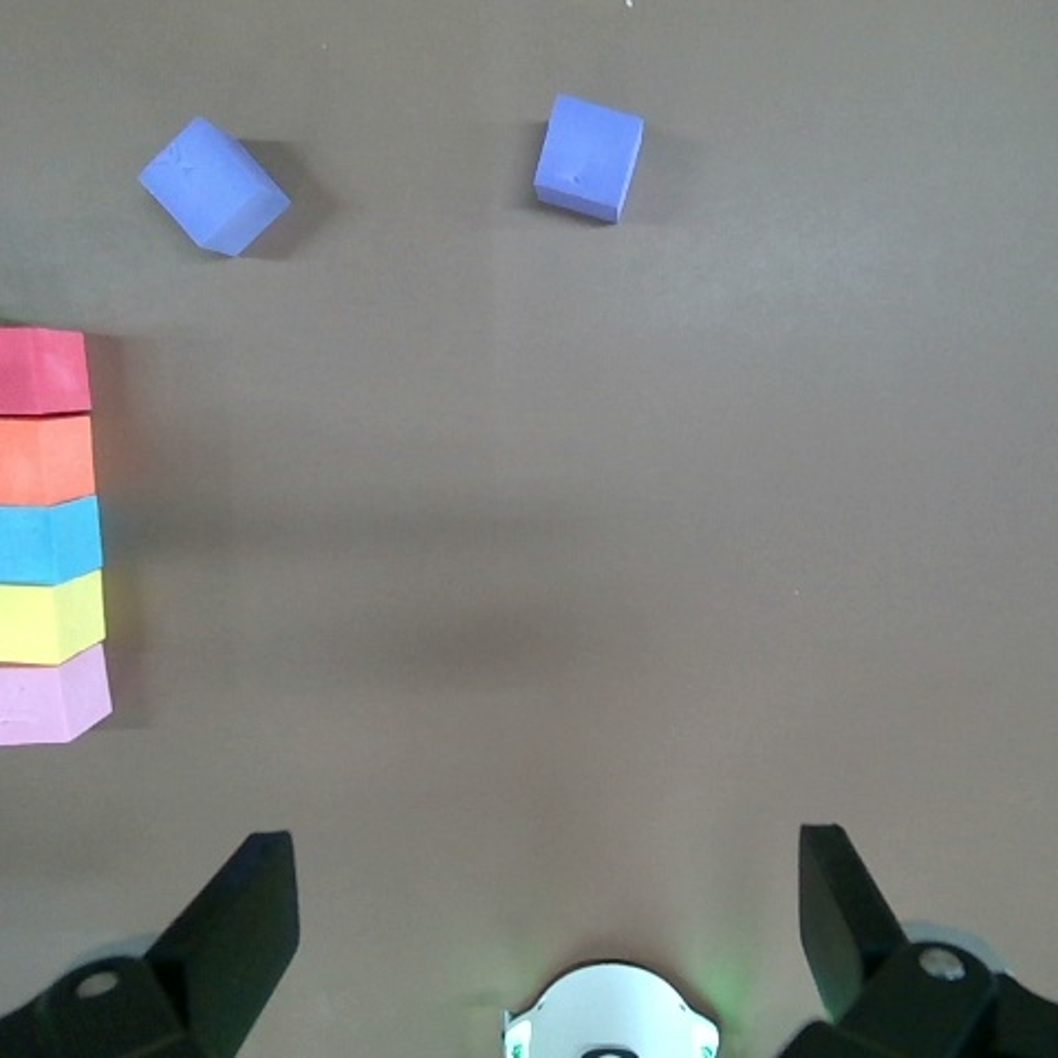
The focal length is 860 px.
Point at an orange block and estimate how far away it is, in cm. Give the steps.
Position in the image: (18, 461)
Edges: (25, 418), (27, 502)
Span in pixels = √((27 − 25)² + (502 − 418)²) = 84 px
Actual span ≈ 6.1 cm
Depth = focal length × actual span ÷ span in pixels = 860 × 6.1 ÷ 84 = 62.5 cm
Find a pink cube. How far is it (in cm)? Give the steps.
Position in the image: (38, 704)
Edges: (42, 665), (55, 741)
Span in pixels = √((55 − 42)² + (741 − 665)²) = 77 px
Actual span ≈ 6.0 cm
Depth = focal length × actual span ÷ span in pixels = 860 × 6.0 ÷ 77 = 67.0 cm
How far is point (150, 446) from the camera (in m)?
0.67
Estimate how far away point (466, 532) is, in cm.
67.5
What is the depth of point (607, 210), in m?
0.59
